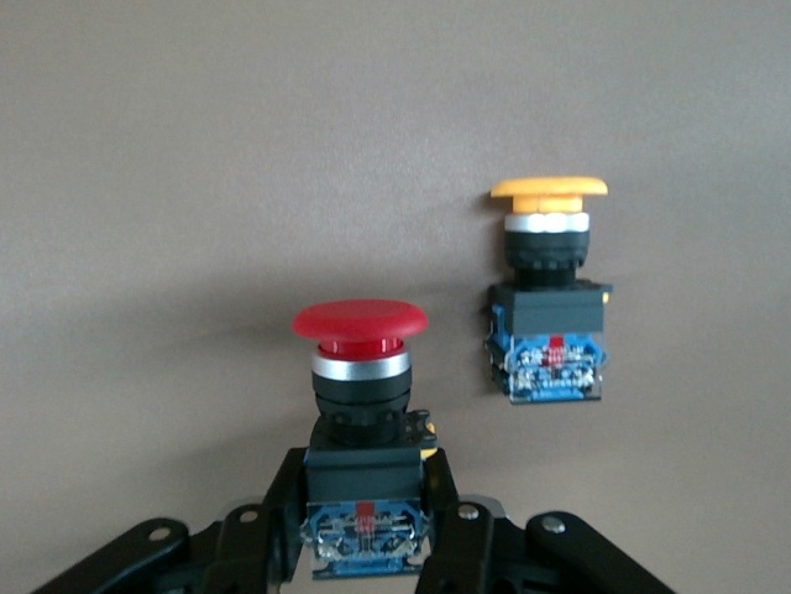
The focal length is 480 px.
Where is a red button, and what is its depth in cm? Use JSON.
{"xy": [355, 328], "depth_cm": 12.7}
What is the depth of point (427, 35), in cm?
17.4
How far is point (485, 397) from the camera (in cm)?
19.0
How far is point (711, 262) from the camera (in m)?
0.190
